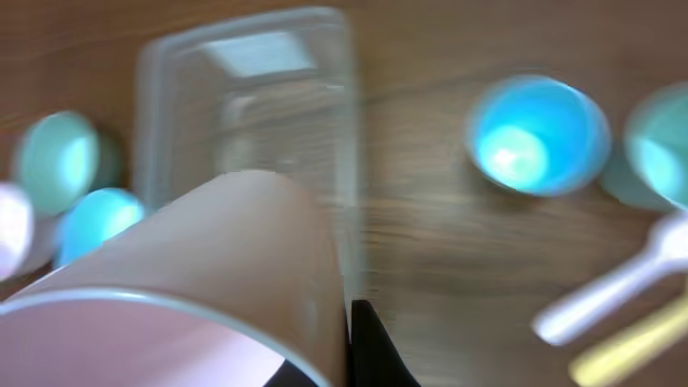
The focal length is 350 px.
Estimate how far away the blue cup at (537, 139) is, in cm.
23.1
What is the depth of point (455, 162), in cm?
32.4
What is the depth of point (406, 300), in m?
0.325
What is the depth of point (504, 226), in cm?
30.7
